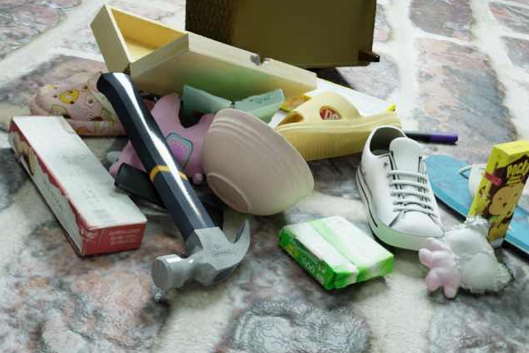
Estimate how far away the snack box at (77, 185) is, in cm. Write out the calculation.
Edge pixels: (35, 116), (122, 251)
Physical span across the line of sight ≈ 19.5 cm
Span in the image = sqrt((122 - 35)^2 + (251 - 116)^2) = 161 px
Focal length ≈ 760 px
Depth = focal length * physical span / span in the image = 760 * 19.5 / 161 = 92.0 cm
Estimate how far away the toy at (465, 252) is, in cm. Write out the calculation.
Edge pixels: (425, 281), (494, 251)
Physical span across the line of sight ≈ 8.8 cm
Span in the image = sqrt((494 - 425)^2 + (281 - 251)^2) = 75 px
Depth = focal length * physical span / span in the image = 760 * 8.8 / 75 = 89.2 cm
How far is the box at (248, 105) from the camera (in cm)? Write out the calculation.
Edge pixels: (181, 100), (283, 104)
Physical span across the line of sight ≈ 14.2 cm
Span in the image = sqrt((283 - 181)^2 + (104 - 100)^2) = 102 px
Depth = focal length * physical span / span in the image = 760 * 14.2 / 102 = 105.8 cm
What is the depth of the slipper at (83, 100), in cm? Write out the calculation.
Edge pixels: (29, 104), (111, 104)
Physical span across the line of sight ≈ 11.7 cm
Span in the image = 111 - 29 = 82 px
Depth = focal length * physical span / span in the image = 760 * 11.7 / 82 = 108.4 cm
